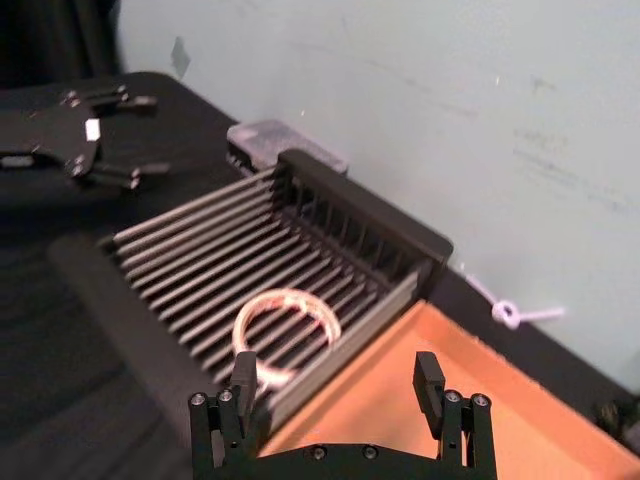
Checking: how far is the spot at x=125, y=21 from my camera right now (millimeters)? 862 millimeters
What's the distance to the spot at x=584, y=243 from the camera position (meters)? 0.345 meters
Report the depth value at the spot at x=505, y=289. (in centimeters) 42.4 centimeters
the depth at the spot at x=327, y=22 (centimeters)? 45.9 centimeters
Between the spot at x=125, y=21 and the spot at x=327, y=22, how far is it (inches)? 25.3 inches
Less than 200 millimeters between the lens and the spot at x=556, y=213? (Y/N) N
